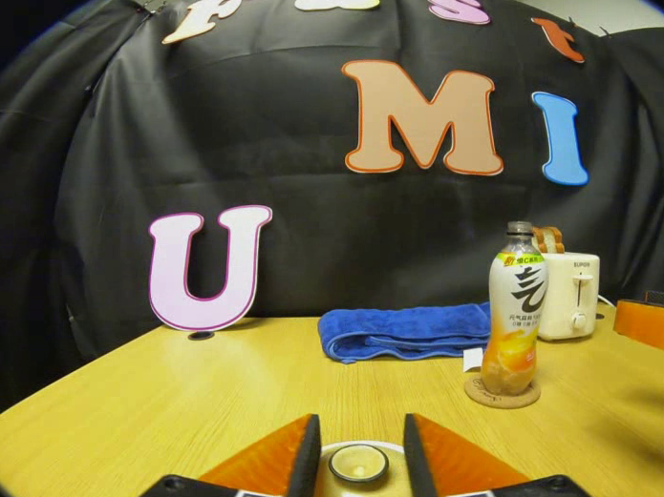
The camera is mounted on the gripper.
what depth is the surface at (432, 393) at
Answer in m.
0.285 m.

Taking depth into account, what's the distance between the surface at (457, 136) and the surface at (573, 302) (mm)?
They're about 461 mm apart.

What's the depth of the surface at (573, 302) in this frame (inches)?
Its depth is about 14.4 in.

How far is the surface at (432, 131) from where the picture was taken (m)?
That's 0.608 m.

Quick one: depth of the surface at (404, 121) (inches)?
The camera is 24.0 in from the surface at (404, 121).

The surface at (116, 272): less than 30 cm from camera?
No

